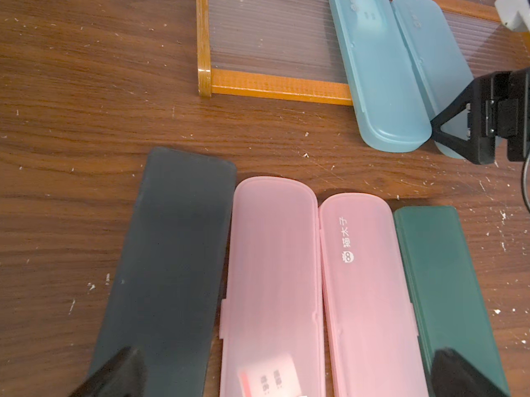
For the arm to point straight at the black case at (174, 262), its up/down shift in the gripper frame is 4.0 cm down.
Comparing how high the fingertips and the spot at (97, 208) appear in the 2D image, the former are lower.
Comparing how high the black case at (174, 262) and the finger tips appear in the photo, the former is higher.
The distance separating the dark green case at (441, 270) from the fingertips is 21.0 cm.
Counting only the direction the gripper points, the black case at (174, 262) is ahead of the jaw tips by 9.1 cm.
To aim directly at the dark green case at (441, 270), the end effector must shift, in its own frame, down.
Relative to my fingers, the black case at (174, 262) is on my left.
